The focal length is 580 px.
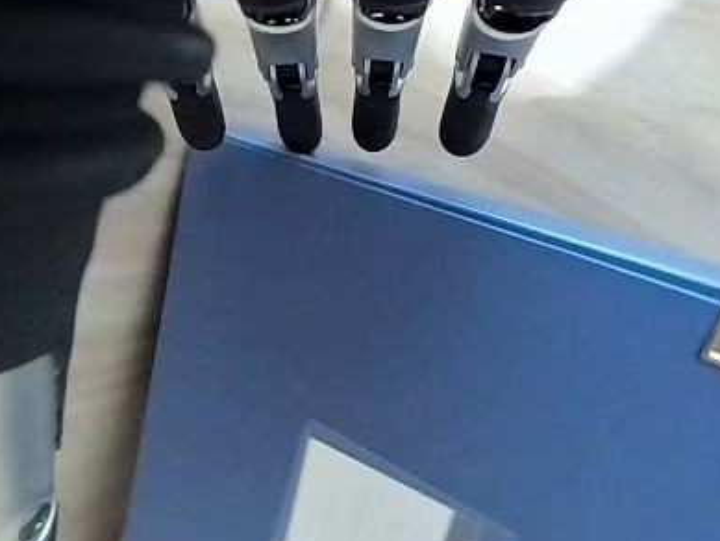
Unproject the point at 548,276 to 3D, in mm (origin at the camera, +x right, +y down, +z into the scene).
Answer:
(53, 2, 180)

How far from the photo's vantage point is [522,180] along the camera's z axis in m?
0.258

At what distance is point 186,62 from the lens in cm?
5.9

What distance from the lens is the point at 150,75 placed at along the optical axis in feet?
0.177

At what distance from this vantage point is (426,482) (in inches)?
8.16

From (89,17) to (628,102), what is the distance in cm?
23.0

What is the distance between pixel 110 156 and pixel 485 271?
148mm

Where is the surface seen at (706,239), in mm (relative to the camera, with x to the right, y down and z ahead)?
(122, -11, 237)

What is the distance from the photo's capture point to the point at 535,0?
0.411 feet

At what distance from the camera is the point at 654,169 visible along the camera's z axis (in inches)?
9.39

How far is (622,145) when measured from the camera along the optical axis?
0.790 feet

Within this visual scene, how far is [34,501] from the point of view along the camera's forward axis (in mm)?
70

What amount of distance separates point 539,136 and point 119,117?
0.730ft

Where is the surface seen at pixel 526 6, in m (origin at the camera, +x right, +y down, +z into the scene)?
(0.033, -0.054, 0.128)

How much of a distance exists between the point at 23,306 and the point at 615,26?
237 mm

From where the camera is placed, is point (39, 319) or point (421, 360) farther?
point (421, 360)

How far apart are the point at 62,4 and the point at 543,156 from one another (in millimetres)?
232

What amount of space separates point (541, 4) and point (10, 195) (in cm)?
11.4

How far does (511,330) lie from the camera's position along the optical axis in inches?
7.36

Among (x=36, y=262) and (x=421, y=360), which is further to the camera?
(x=421, y=360)
